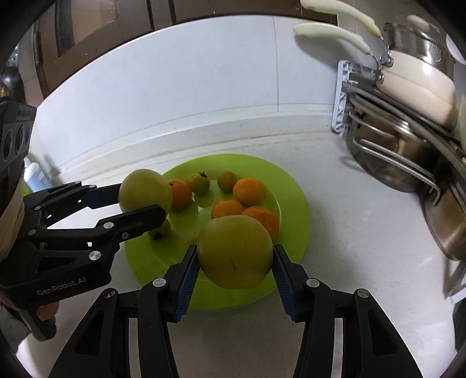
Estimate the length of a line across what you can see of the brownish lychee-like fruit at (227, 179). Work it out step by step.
Actual size ≈ 2.7 cm
Edges: (222, 190), (231, 171)
Size in the image = √((231 − 222)² + (190 − 171)²) = 21 px
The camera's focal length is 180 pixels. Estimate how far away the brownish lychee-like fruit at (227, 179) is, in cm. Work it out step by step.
Depth = focal length × actual size ÷ size in the image = 180 × 2.7 ÷ 21 = 23.1 cm
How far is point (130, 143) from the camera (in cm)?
31.3
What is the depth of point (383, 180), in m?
0.22
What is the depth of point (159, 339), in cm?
4.3
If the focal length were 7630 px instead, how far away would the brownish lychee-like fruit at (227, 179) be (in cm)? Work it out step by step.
Depth = focal length × actual size ÷ size in the image = 7630 × 2.7 ÷ 21 = 981.0 cm
